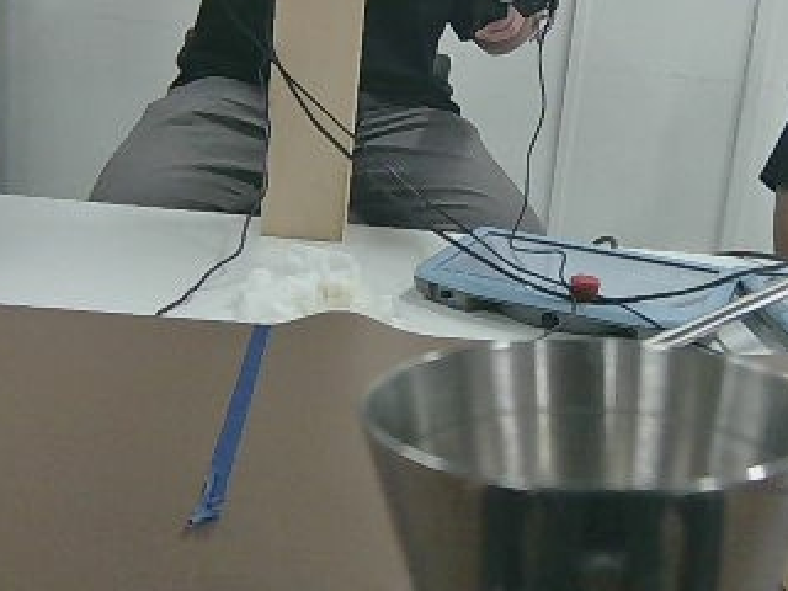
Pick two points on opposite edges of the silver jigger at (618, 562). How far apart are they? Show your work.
Physical span ≈ 3.8 cm
Opposite edges: (407, 562), (784, 562)
Span in the image = 784 - 407 = 377 px
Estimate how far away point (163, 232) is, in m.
1.258
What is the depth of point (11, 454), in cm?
49.6
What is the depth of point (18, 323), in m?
0.649
